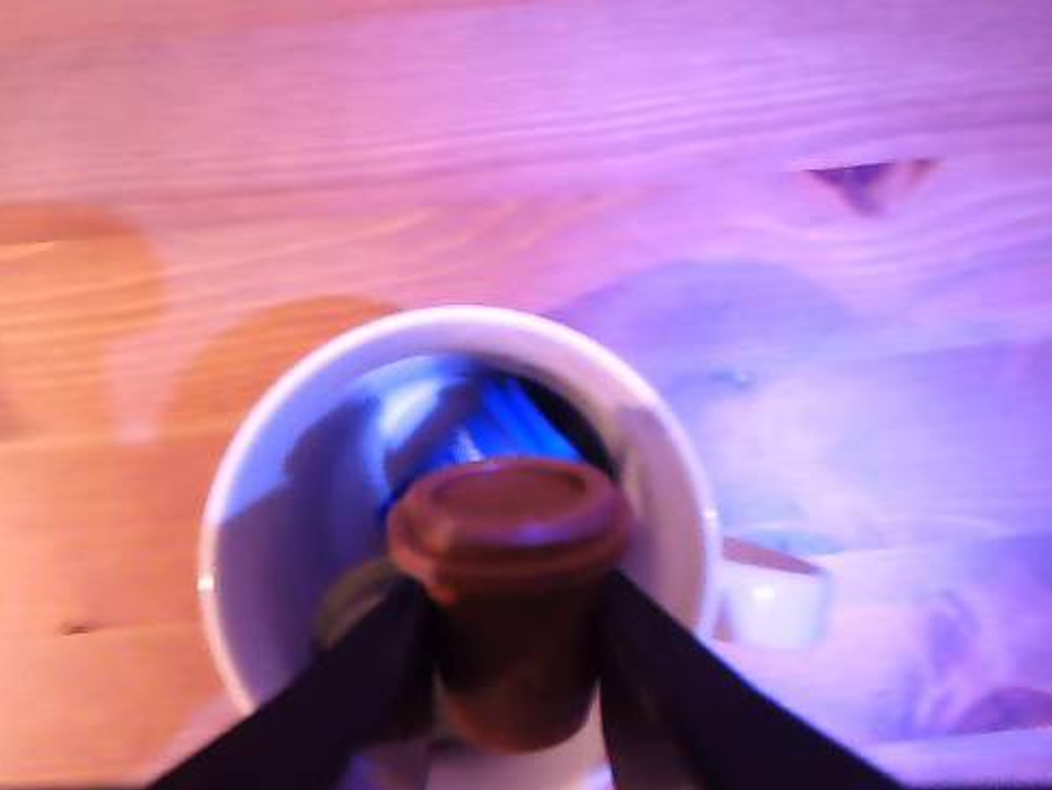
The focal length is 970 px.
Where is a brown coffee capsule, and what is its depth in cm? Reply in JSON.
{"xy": [512, 539], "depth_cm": 10.8}
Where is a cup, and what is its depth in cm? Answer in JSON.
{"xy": [411, 400], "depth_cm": 21.4}
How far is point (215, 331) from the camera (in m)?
0.234
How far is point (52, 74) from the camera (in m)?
0.235
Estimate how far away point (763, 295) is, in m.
0.235
